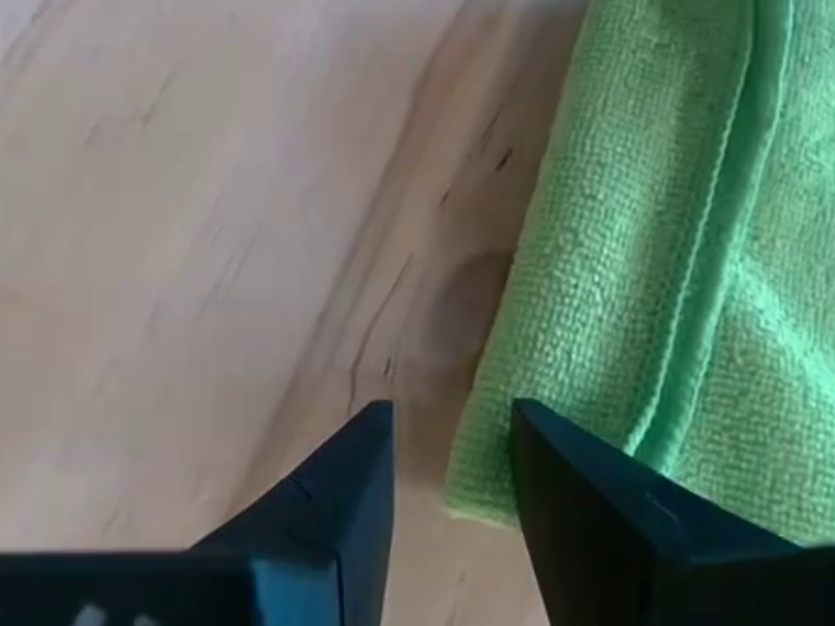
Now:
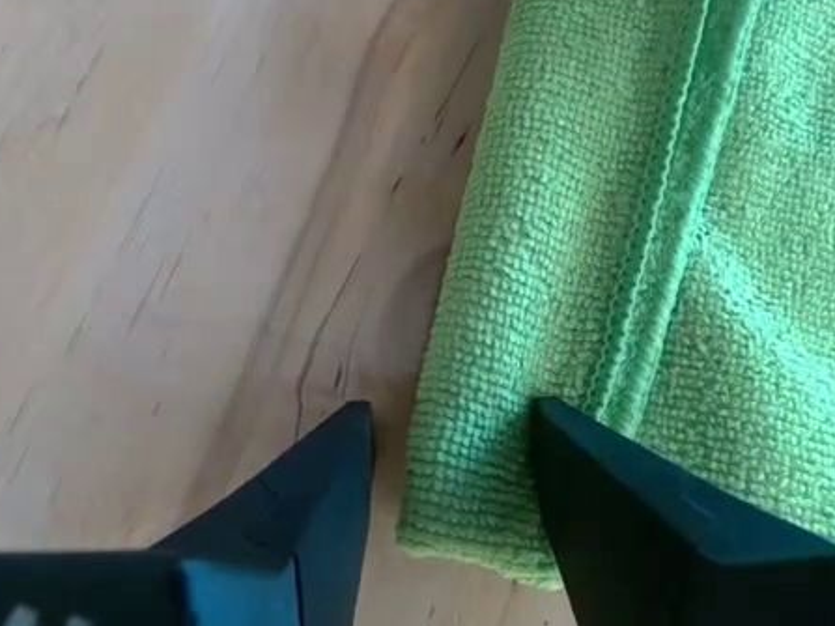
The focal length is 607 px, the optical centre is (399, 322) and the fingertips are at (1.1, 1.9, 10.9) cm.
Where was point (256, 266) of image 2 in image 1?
[318, 263]
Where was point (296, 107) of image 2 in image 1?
[357, 122]
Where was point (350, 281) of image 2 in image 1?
[402, 278]
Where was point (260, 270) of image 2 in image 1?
[322, 266]
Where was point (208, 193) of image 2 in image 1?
[276, 194]
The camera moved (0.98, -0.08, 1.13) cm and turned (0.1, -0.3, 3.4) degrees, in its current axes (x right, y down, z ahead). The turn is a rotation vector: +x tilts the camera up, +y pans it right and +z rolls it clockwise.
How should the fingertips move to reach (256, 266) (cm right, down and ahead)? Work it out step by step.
Same point in image 1: (318, 263)
Lens distortion: small
Corrected for the turn = (318, 263) rotated by (-0.1, 0.3, -3.4) degrees = (318, 269)
Parallax in x = 318 - 256 = 62 px
Pixels from centre = 318 - 399 = -81 px
Depth = (focal length * move right - pixels from centre * move ahead) / parallax = (607 * 0.98 - (-81) * 1.13) / 62 = (594.86 - (-91.53)) / 62 = 686.39 / 62 = 11.1 cm
Right of the camera = (x - centre x) * depth / focal length = (256 - 399) * 11.1 / 607 = -2.6 cm
Down from the camera = (y - centre y) * depth / focal length = (266 - 322) * 11.1 / 607 = -1.0 cm
Offset = (right, down, depth) - fingertips = (-2.6, -1.0, 11.1) - (1.1, 1.9, 10.9) = (-3.7, -2.9, 0.2) cm
Would closing now pinch that exact spot? no
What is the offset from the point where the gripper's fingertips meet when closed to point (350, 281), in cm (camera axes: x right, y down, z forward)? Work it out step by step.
Same point in image 1: (402, 278)
Lens distortion: small
Corrected for the turn = (402, 278) rotated by (-0.1, 0.3, -3.4) degrees = (403, 279)
Parallax in x = 403 - 350 = 53 px
Pixels from centre = 403 - 399 = 4 px
Depth = (focal length * move right - pixels from centre * move ahead) / parallax = (607 * 0.98 - 4 * 1.13) / 53 = (594.86 - 4.52) / 53 = 590.34 / 53 = 11.1 cm
Right of the camera = (x - centre x) * depth / focal length = (350 - 399) * 11.1 / 607 = -0.9 cm
Down from the camera = (y - centre y) * depth / focal length = (281 - 322) * 11.1 / 607 = -0.7 cm
Offset = (right, down, depth) - fingertips = (-0.9, -0.7, 11.1) - (1.1, 1.9, 10.9) = (-2.0, -2.6, 0.2) cm
Would closing now pinch that exact spot? no
